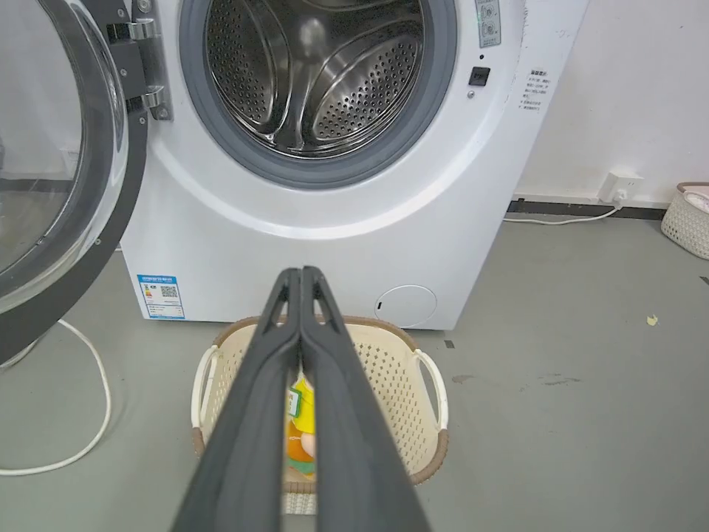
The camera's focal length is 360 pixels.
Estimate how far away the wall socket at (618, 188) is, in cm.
107.0
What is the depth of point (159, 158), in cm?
50.6
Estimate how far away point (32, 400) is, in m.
0.588
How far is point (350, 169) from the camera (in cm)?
53.2
